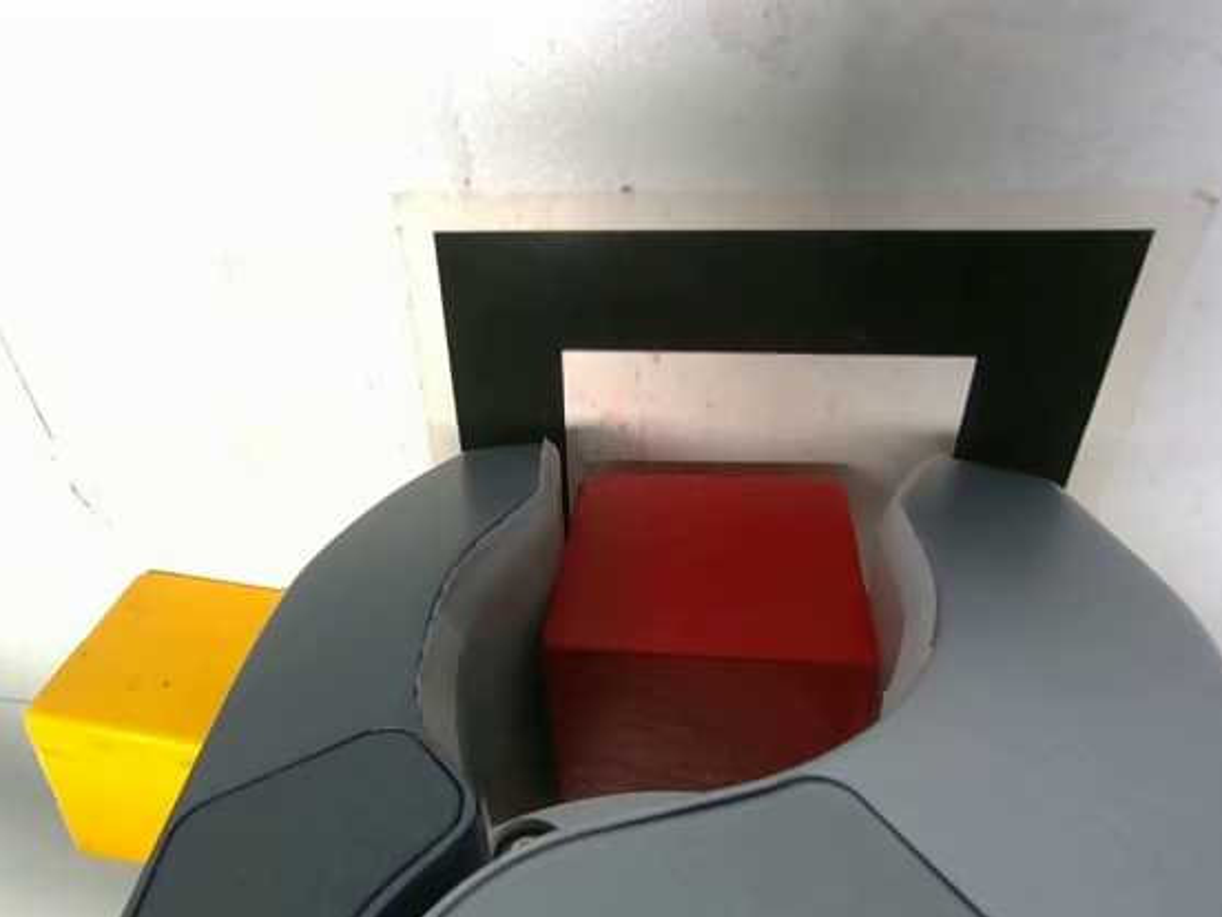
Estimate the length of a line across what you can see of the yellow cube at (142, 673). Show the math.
True span ≈ 5.1 cm
Endpoints: (66, 824), (193, 576)
Span in pixels = √((193 - 66)² + (824 - 576)²) = 279 px
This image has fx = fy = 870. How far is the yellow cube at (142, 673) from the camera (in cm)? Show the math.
Distance from the camera = focal length · true span / span in pixels = 870 · 5.1 / 279 = 15.9 cm
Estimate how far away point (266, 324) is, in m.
0.14
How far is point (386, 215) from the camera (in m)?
0.13
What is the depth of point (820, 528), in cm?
12.2
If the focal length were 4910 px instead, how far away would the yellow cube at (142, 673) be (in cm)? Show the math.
Distance from the camera = focal length · true span / span in pixels = 4910 · 5.1 / 279 = 89.8 cm
